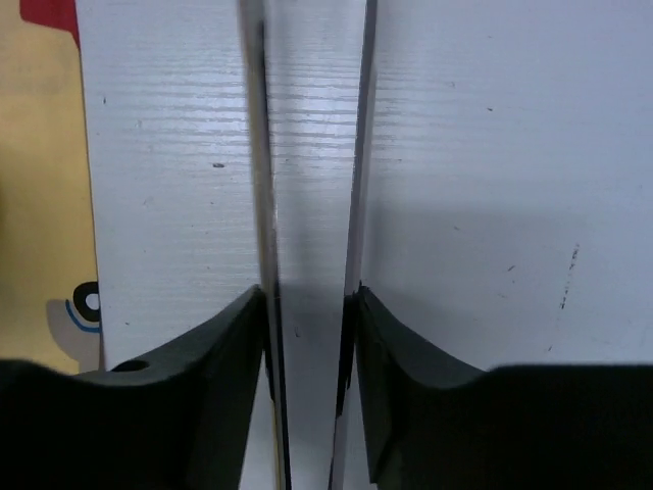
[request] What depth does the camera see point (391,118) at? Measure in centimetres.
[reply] around 14.8 centimetres
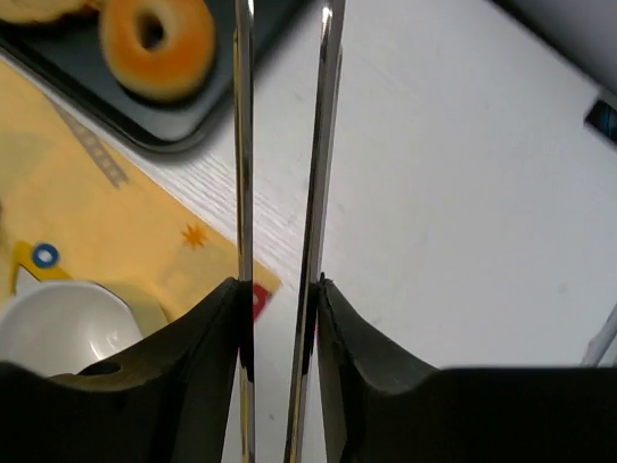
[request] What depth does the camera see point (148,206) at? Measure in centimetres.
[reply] around 34.5 centimetres
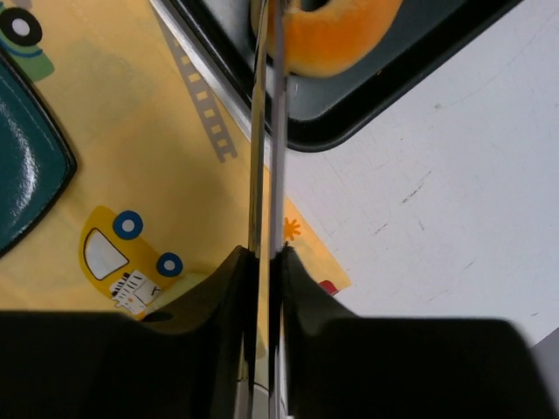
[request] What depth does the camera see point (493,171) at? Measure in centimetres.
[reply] around 28.5 centimetres
